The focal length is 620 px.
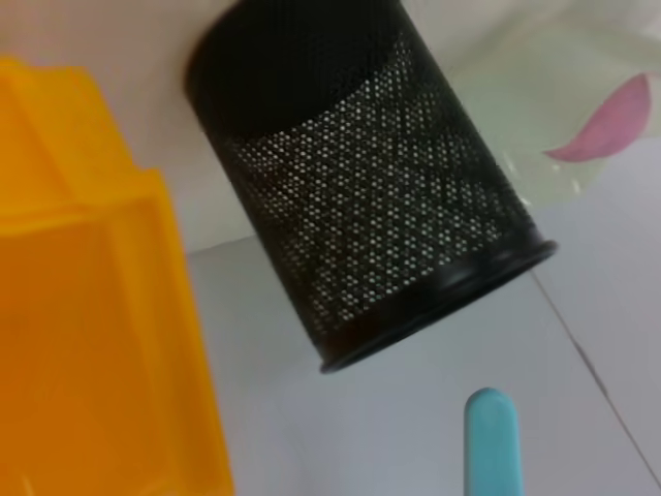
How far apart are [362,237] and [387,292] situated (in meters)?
0.02

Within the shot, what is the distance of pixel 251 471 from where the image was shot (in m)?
0.32

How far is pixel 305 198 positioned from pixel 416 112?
0.04 metres

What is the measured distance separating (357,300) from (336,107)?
5.5 cm

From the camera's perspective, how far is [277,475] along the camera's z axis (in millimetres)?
328

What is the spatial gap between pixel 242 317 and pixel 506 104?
0.18 m

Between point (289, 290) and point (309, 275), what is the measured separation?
0.041 ft

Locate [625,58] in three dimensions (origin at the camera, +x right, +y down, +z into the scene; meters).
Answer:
(0.124, -0.083, 0.273)

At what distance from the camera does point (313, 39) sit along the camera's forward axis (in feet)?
0.59

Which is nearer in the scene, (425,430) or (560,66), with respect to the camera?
(560,66)

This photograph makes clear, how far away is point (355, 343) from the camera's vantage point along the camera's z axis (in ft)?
0.55

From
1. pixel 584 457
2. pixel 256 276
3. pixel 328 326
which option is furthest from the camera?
pixel 584 457

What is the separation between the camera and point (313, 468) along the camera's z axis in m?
0.34

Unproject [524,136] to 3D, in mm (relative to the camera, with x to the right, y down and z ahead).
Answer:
(79, -48, 265)

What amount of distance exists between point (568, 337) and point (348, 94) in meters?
0.37

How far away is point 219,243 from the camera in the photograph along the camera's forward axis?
0.37 meters

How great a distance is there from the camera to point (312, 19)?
0.18m

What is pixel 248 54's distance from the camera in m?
0.18

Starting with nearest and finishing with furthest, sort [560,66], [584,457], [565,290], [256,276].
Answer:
1. [560,66]
2. [256,276]
3. [584,457]
4. [565,290]

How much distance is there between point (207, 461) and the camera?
139 millimetres

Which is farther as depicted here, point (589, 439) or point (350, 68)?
point (589, 439)

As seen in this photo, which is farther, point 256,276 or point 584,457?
point 584,457

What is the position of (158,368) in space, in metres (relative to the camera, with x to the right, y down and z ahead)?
(-0.039, 0.026, 0.136)
